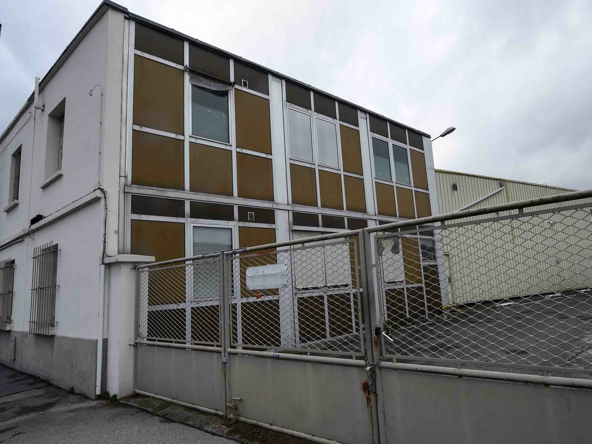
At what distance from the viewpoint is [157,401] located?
560 centimetres

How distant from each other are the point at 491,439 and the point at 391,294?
195cm

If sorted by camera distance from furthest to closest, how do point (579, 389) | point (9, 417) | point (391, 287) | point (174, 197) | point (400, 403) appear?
point (174, 197)
point (9, 417)
point (391, 287)
point (400, 403)
point (579, 389)

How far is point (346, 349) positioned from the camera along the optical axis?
4064mm

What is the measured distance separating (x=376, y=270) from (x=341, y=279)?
4088mm

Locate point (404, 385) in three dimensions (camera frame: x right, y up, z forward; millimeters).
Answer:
(869, -1304, 3177)

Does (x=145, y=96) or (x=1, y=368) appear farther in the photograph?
(x=1, y=368)

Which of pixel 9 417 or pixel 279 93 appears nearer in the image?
pixel 9 417

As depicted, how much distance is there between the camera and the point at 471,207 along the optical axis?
16.3 meters

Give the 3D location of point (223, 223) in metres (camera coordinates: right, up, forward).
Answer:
(-1.34, -0.02, 7.68)

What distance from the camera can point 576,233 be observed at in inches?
95.6

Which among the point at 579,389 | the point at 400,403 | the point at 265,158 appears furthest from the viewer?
the point at 265,158

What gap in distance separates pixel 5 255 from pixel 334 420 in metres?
10.8

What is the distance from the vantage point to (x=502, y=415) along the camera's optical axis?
2.67m

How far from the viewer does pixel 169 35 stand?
774cm

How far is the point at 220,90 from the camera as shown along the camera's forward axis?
8.27 metres

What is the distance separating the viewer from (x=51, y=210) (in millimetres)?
8391

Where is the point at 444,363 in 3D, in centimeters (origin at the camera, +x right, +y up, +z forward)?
(119, -113, 317)

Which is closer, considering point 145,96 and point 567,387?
point 567,387

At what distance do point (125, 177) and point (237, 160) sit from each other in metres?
2.20

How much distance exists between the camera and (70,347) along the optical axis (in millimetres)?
6952

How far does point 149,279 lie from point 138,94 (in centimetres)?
324

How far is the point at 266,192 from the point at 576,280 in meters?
6.26
